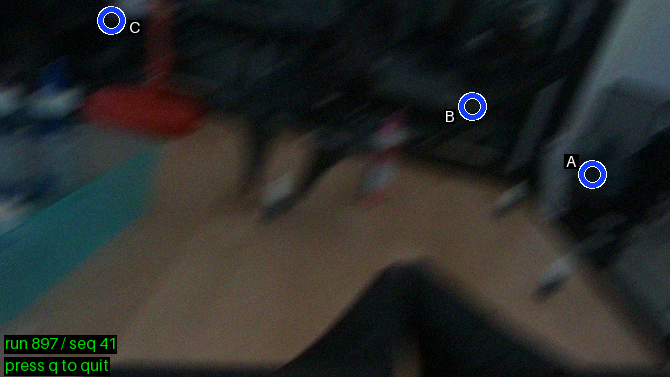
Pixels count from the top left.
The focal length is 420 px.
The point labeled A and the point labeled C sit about 319.5 centimeters from each other.
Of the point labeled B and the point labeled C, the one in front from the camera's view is the point labeled B.
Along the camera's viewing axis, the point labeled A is 306.8 centimeters out.
